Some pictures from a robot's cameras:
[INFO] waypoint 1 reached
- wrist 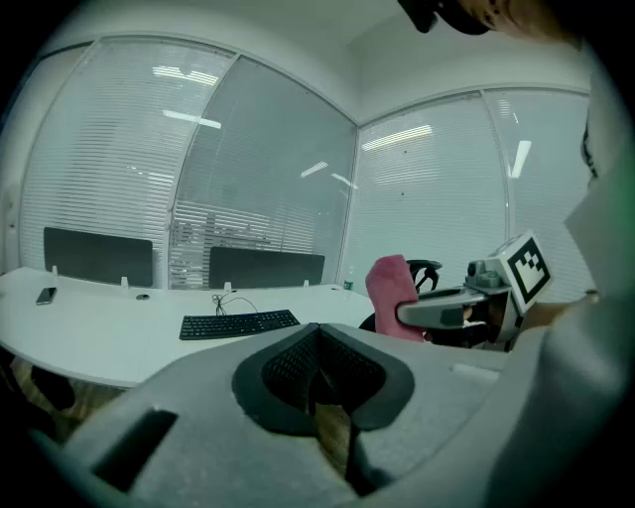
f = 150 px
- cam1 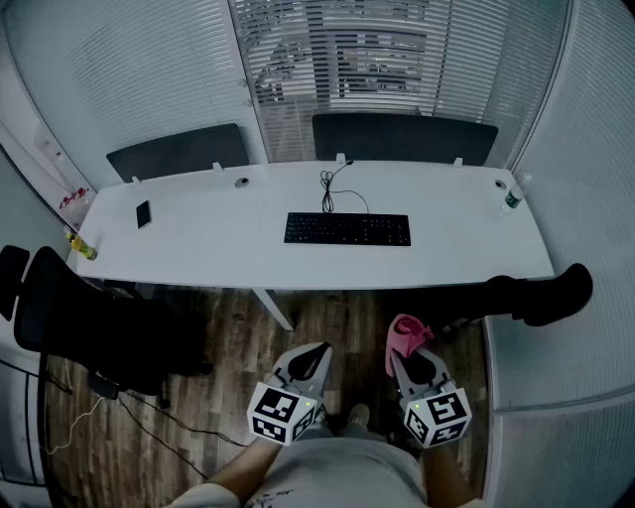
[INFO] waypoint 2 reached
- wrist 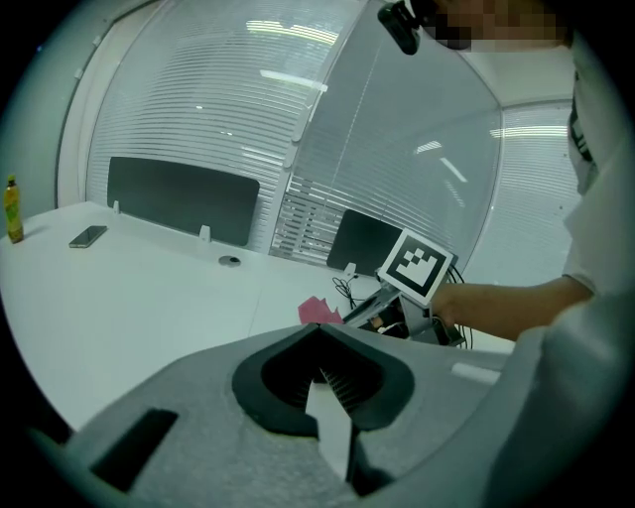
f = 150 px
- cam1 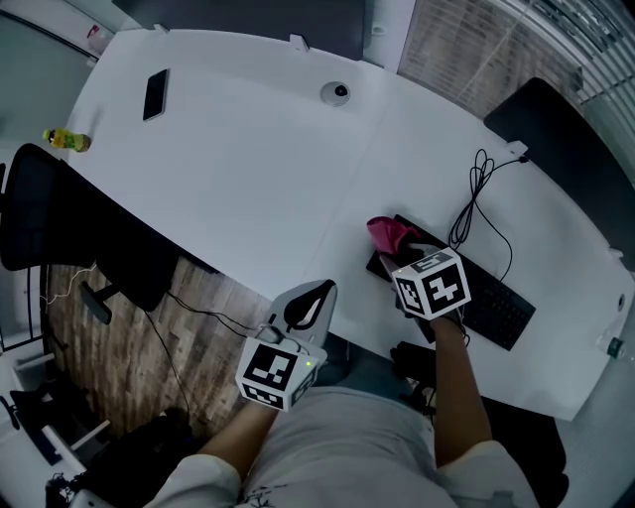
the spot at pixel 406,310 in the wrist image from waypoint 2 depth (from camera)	0.14 m
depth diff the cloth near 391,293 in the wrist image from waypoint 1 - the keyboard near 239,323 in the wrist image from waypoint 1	-0.32 m
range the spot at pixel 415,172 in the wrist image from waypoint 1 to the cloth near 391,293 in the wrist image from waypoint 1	1.10 m
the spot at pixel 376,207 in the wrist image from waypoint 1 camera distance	1.11 m
